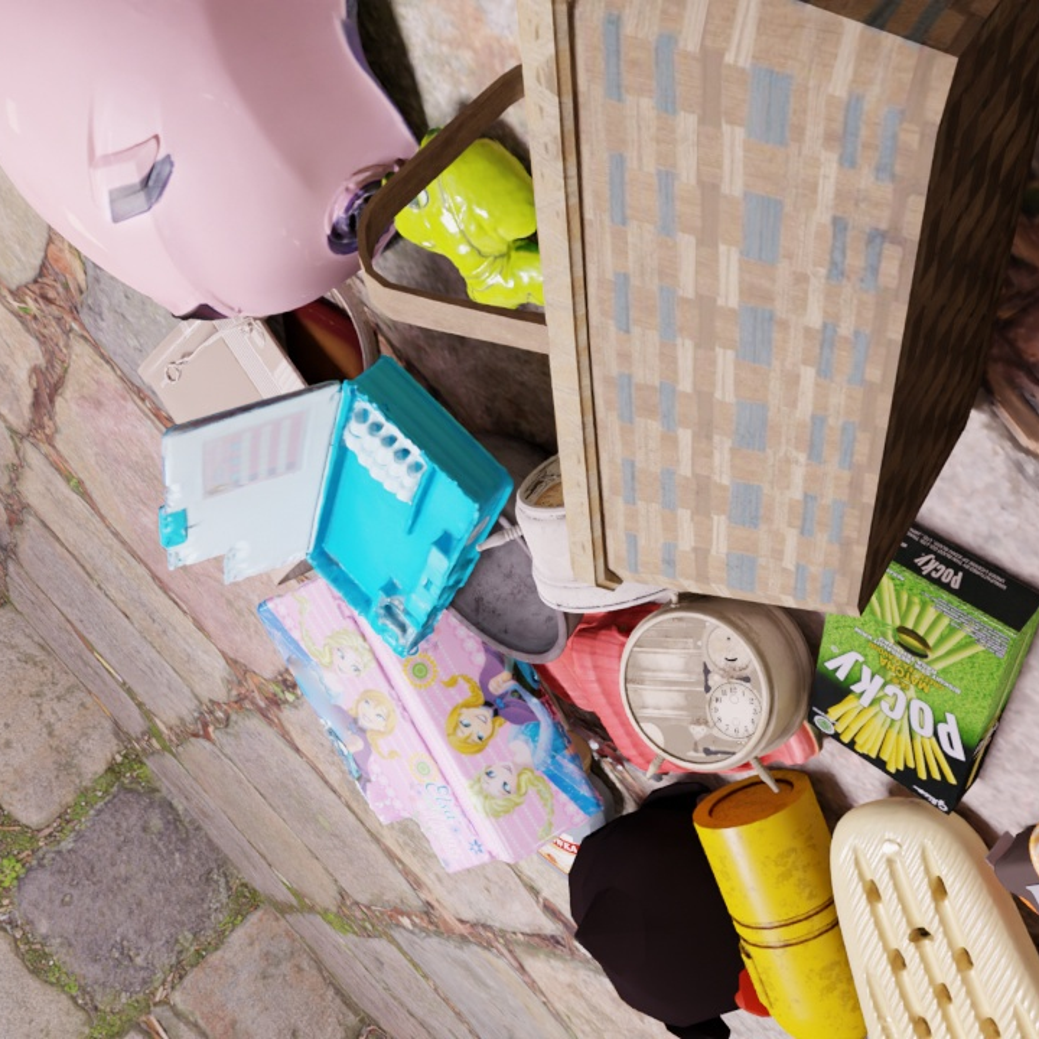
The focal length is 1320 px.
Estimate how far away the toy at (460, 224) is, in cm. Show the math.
Endpoints: (419, 191), (539, 310)
Real size ≈ 7.7 cm
Size in pixels = sqrt((539 - 419)^2 + (310 - 191)^2) = 169 px
Distance = focal length * real size / size in pixels = 1320 * 7.7 / 169 = 60.1 cm
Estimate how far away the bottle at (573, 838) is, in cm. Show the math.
Endpoints: (590, 745), (558, 870)
Real size ≈ 9.6 cm
Size in pixels = sqrt((590 - 558)^2 + (870 - 745)^2) = 129 px
Distance = focal length * real size / size in pixels = 1320 * 9.6 / 129 = 98.2 cm
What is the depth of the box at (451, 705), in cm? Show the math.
Endpoints: (314, 576), (484, 860)
Real size ≈ 21.7 cm
Size in pixels = sqrt((484 - 314)^2 + (860 - 576)^2) = 331 px
Distance = focal length * real size / size in pixels = 1320 * 21.7 / 331 = 86.5 cm
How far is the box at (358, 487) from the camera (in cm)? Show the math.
Endpoints: (165, 431), (479, 555)
Real size ≈ 18.1 cm
Size in pixels = sqrt((479 - 165)^2 + (555 - 431)^2) = 338 px
Distance = focal length * real size / size in pixels = 1320 * 18.1 / 338 = 70.7 cm
